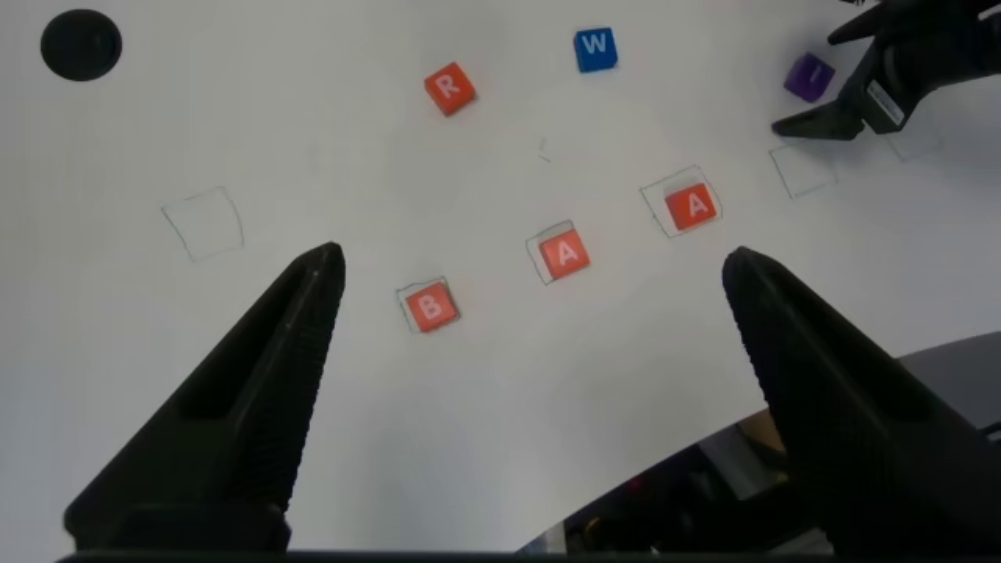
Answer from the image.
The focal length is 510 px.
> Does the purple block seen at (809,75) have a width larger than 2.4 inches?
No.
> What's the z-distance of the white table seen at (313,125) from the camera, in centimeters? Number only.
40.3
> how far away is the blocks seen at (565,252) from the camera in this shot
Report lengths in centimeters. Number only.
39.8
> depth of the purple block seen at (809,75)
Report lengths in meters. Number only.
0.430
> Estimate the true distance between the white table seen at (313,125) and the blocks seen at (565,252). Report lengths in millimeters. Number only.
225
